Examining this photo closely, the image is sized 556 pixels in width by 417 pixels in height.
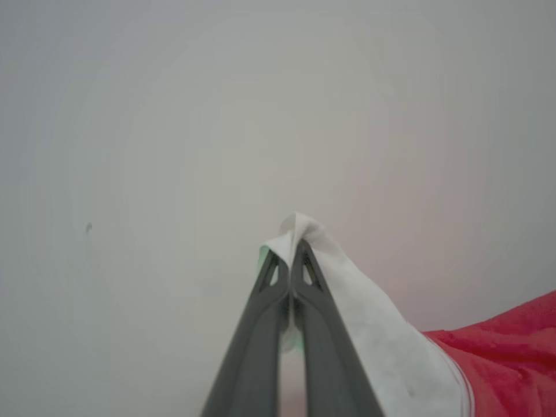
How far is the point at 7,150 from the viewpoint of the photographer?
0.813 ft

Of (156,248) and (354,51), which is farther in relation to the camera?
(354,51)

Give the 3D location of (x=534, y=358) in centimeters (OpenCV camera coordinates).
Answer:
(18.8, 11.0, 19.3)

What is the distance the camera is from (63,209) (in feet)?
0.772

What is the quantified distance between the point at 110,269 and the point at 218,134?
0.496 ft

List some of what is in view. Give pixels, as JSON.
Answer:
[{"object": "plain pale wall", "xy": [99, 116]}]

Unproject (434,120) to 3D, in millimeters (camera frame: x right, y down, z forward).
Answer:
(192, -108, 334)

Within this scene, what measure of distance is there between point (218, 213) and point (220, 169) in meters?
0.040

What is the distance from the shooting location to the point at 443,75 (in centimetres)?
33.4

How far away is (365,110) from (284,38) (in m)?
0.119

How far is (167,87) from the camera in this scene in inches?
10.96

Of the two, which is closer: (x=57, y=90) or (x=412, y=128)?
(x=57, y=90)

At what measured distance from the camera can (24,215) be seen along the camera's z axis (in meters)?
0.241

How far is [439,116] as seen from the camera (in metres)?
0.334

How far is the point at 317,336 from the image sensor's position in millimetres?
64

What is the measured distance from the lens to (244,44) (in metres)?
0.294

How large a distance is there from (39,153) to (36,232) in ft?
0.225
